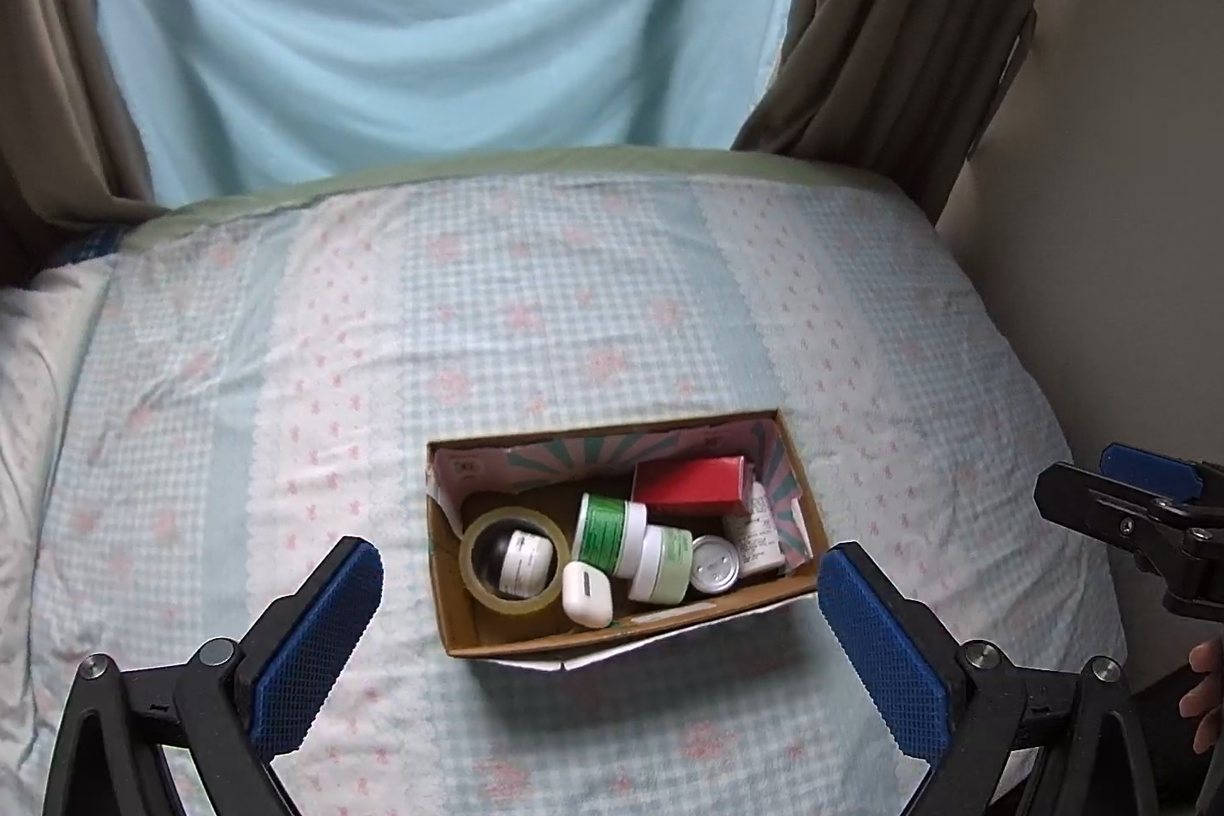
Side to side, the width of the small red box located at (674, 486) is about 2.0 inches.
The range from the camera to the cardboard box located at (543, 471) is 18.1 inches.
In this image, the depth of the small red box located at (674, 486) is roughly 17.7 inches.
